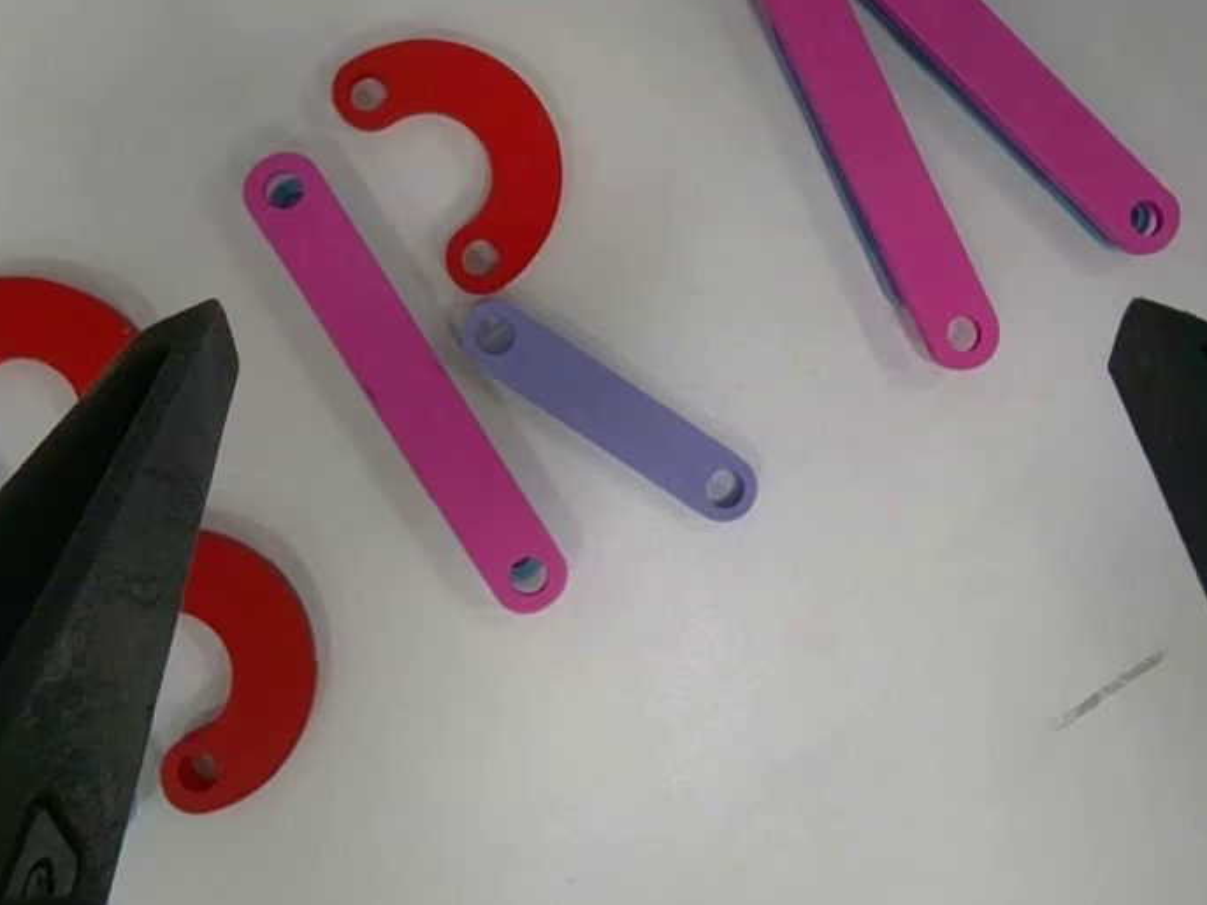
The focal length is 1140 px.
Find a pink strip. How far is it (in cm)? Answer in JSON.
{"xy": [297, 211], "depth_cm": 27.9}
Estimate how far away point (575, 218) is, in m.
0.30
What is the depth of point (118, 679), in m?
0.09
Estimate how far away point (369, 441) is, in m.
0.29
